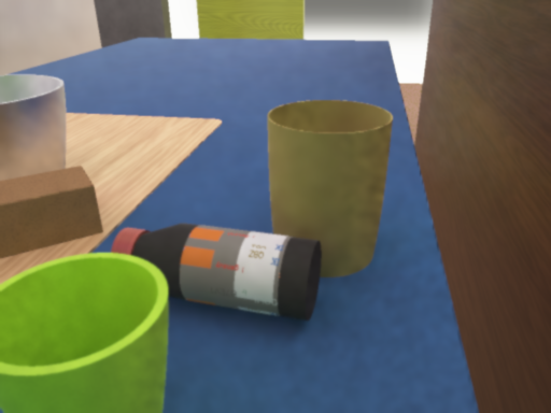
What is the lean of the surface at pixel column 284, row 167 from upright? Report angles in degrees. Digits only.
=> 1
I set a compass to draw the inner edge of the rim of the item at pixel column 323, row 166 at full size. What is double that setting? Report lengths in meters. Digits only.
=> 0.074
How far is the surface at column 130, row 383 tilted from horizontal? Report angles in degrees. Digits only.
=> 83
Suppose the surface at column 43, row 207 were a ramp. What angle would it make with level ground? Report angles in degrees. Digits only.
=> 90
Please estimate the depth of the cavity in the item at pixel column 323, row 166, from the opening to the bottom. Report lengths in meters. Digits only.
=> 0.091
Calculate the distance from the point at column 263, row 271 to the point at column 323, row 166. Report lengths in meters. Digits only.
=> 0.068
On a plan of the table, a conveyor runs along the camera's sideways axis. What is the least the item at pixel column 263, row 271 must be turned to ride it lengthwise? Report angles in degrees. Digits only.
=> 16
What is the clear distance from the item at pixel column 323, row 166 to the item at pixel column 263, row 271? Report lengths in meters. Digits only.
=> 0.011
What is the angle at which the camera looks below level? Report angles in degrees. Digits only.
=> 26
